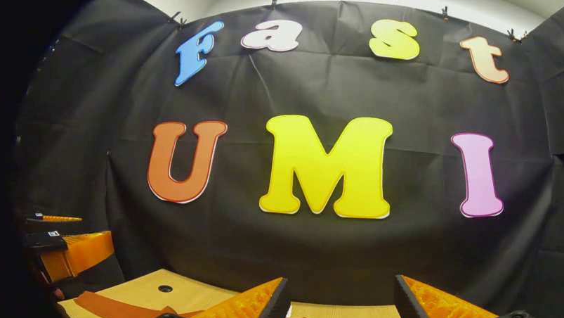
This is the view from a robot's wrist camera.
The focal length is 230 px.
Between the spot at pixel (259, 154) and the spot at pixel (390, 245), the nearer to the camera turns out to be the spot at pixel (390, 245).
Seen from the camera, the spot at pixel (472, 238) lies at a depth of 45 cm.
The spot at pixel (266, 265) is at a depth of 60 cm.
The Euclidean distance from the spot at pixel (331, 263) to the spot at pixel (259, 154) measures 40 cm.
